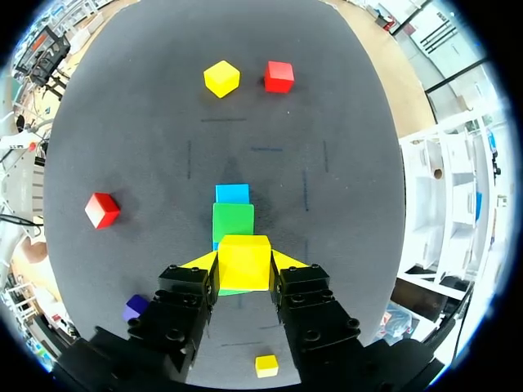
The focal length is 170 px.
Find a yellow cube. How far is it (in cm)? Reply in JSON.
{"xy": [222, 77], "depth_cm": 15.8}
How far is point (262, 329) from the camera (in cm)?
17.5
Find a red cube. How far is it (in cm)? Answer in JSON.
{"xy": [279, 73], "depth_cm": 16.8}
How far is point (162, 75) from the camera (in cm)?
17.9
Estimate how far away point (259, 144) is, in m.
0.188
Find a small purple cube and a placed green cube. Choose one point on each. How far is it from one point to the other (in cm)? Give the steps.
Small purple cube: pixel (136, 305), depth ~ 14.0 cm
Placed green cube: pixel (231, 218), depth ~ 12.5 cm
Gap in the image plane ~ 17.3 cm
Depth gap = 14.0 - 12.5 = 1.5 cm
Total distance = sqrt(gap in the image plane**2 + depth gap**2) = sqrt(17.3**2 + 1.5**2) = 17.4 cm
